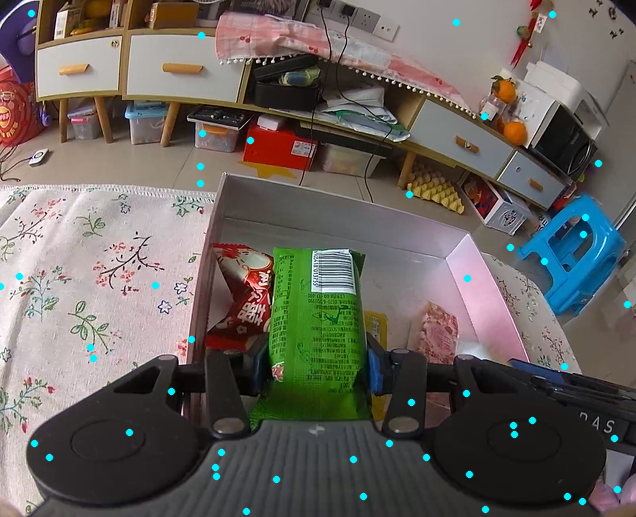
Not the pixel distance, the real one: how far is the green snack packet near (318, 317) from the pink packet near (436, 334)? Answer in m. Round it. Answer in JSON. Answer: {"value_m": 0.11}
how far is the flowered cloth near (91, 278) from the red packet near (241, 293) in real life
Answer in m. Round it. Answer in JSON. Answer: {"value_m": 0.11}
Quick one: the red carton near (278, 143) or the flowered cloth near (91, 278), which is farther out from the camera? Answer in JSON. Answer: {"value": "red carton"}
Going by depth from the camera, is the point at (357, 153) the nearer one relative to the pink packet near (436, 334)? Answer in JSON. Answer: {"value": false}
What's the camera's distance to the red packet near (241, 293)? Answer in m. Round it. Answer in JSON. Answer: {"value_m": 0.17}
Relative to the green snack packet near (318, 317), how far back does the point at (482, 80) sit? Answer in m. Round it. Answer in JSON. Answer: {"value_m": 0.77}
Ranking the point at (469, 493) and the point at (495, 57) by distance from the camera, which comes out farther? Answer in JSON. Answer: {"value": "point at (495, 57)"}
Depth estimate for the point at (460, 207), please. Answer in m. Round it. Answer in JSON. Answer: {"value_m": 1.12}
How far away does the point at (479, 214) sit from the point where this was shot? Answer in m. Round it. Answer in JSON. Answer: {"value_m": 1.19}
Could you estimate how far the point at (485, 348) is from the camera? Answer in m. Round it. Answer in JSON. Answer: {"value_m": 0.24}
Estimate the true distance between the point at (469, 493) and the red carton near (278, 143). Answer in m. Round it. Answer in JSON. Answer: {"value_m": 0.94}
